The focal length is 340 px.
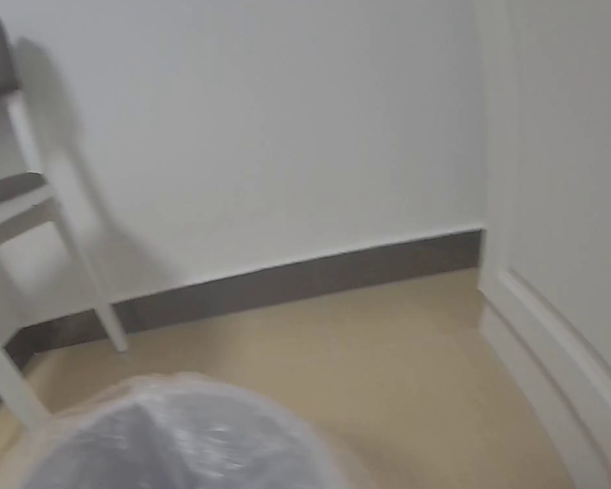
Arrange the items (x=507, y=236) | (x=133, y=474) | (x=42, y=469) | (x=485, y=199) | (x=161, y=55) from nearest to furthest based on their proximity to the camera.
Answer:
(x=42, y=469), (x=133, y=474), (x=507, y=236), (x=161, y=55), (x=485, y=199)

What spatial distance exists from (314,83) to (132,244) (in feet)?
1.555

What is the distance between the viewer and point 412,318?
0.646 meters

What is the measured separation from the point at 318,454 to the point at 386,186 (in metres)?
0.596

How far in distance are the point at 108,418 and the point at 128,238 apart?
53.6cm

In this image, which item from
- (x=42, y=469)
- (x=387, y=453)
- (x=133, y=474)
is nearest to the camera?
(x=42, y=469)

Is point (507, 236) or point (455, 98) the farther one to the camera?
point (455, 98)

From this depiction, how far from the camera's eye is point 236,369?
57.3 cm

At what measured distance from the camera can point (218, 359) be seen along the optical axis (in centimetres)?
60.6

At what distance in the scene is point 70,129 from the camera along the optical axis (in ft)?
1.842

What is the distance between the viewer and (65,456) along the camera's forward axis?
16.8 cm

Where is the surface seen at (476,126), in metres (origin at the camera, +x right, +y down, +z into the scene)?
(0.339, -0.239, 0.665)

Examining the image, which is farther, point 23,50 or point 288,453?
point 23,50

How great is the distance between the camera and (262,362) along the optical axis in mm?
584

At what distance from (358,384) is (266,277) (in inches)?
12.36

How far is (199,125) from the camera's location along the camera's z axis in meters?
0.604

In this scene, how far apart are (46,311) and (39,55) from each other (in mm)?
595

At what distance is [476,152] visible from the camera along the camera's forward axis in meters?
0.685

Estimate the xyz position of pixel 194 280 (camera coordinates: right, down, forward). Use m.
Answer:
(-0.240, 0.073, 0.710)

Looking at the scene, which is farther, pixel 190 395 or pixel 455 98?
pixel 455 98

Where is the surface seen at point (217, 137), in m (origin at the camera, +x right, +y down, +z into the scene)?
(-0.153, -0.201, 0.616)

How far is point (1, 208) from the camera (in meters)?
0.337

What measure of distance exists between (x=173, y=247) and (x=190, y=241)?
0.125 feet
